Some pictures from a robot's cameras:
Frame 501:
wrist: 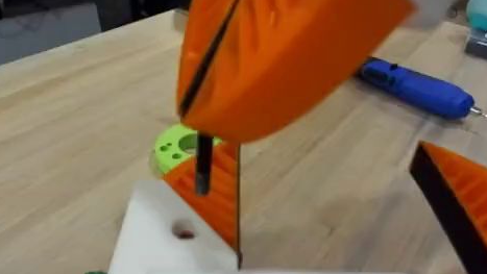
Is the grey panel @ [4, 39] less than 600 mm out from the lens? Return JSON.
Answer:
{"result": false}
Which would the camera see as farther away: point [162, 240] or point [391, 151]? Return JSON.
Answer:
{"result": "point [391, 151]"}
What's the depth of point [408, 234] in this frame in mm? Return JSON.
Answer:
{"result_mm": 369}
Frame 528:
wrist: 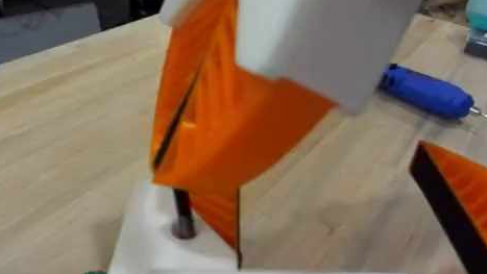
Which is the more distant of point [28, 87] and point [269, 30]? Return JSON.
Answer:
{"result": "point [28, 87]"}
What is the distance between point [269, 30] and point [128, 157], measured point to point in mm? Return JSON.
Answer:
{"result_mm": 361}
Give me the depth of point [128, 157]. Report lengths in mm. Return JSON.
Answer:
{"result_mm": 423}
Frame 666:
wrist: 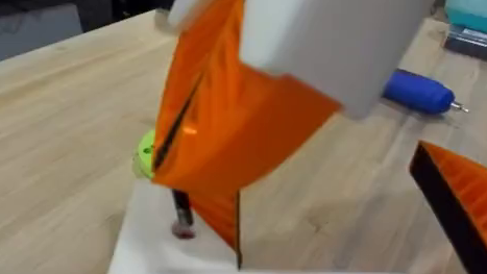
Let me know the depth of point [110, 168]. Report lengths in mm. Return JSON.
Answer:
{"result_mm": 407}
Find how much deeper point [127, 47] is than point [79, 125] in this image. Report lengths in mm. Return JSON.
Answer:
{"result_mm": 179}
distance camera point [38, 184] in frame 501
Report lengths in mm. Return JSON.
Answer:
{"result_mm": 382}
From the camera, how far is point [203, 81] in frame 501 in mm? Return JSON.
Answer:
{"result_mm": 120}
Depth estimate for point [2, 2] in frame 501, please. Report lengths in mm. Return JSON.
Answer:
{"result_mm": 1346}
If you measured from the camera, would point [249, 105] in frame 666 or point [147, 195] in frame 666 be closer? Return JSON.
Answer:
{"result": "point [249, 105] in frame 666"}
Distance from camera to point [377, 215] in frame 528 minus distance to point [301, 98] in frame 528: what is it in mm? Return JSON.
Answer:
{"result_mm": 285}
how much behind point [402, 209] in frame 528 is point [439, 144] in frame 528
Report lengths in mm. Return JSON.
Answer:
{"result_mm": 95}
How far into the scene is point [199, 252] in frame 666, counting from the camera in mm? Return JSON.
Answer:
{"result_mm": 117}
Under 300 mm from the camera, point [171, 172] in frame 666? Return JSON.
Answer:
{"result": true}
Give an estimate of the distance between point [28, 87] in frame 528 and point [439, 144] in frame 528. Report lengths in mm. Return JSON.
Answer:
{"result_mm": 553}
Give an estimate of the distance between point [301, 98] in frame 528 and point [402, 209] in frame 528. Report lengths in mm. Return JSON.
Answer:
{"result_mm": 341}
